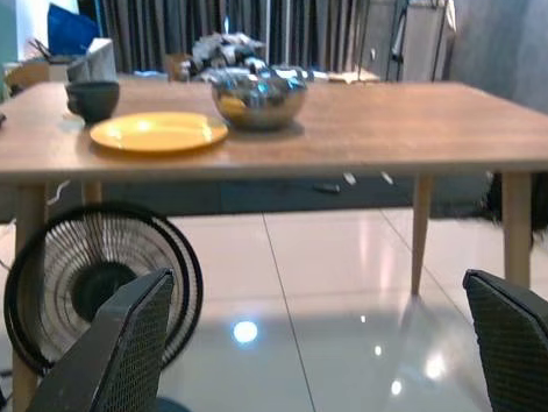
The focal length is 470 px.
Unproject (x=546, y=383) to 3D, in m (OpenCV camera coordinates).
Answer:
(0.044, 0.029, 0.076)

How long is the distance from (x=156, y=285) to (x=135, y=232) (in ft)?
2.37

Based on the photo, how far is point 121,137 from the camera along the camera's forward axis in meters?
0.69

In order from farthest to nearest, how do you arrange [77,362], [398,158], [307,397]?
[307,397] → [398,158] → [77,362]

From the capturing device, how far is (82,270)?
765mm

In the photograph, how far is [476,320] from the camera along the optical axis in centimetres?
10.4

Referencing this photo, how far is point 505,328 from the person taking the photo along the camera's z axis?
0.295 feet

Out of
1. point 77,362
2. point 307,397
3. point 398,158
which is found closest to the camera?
point 77,362

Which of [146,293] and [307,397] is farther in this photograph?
[307,397]

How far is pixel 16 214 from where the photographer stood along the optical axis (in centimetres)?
74.7

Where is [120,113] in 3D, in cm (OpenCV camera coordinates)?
(-28.5, -17.1, 87.5)

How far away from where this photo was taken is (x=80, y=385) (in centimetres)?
6.9

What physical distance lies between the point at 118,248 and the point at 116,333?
0.74m

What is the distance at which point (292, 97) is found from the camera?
0.77 meters

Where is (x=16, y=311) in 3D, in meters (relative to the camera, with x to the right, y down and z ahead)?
(-0.395, 0.162, 0.710)

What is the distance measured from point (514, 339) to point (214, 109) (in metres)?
0.85

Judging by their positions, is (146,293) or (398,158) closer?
(146,293)

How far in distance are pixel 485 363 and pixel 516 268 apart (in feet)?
2.82

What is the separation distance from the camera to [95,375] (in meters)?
0.07

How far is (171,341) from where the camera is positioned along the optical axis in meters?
0.79

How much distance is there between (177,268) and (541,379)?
765mm

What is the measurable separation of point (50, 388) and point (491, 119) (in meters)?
0.96
